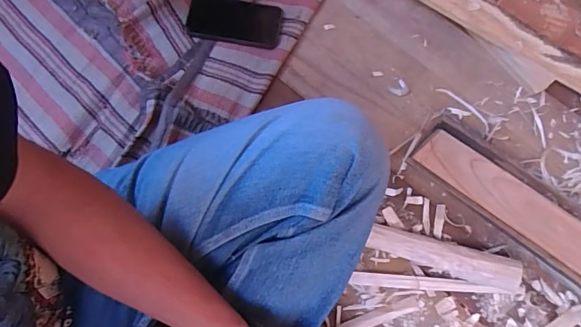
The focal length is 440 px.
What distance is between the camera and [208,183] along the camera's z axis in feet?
1.42

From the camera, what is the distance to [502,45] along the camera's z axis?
65.5 cm

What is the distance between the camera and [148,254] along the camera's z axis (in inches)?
14.93

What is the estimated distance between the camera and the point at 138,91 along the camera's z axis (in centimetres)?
68.3

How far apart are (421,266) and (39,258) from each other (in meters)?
0.47

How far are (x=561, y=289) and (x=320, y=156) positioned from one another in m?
0.45

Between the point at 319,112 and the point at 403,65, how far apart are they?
0.33 m

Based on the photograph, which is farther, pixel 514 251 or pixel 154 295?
pixel 514 251

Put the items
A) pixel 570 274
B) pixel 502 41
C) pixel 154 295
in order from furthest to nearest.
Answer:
pixel 502 41 > pixel 570 274 > pixel 154 295

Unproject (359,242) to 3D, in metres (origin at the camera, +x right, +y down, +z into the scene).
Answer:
(0.075, 0.085, 0.472)

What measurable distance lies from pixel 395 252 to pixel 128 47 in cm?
50.5

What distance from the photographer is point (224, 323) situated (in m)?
0.40

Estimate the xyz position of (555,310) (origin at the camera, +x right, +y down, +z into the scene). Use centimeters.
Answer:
(37.2, 20.7, 60.5)

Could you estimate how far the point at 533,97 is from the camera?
2.203ft

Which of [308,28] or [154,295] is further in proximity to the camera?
[308,28]

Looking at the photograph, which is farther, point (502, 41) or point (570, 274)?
point (502, 41)

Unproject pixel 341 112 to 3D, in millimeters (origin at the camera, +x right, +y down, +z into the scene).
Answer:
(50, -50, 422)

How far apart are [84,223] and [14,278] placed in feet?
0.21

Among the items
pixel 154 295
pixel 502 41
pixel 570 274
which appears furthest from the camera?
pixel 502 41

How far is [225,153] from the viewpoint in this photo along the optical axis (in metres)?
0.43

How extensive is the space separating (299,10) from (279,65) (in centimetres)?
10.0

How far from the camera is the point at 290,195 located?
411 mm

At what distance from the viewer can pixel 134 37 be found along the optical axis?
689 millimetres
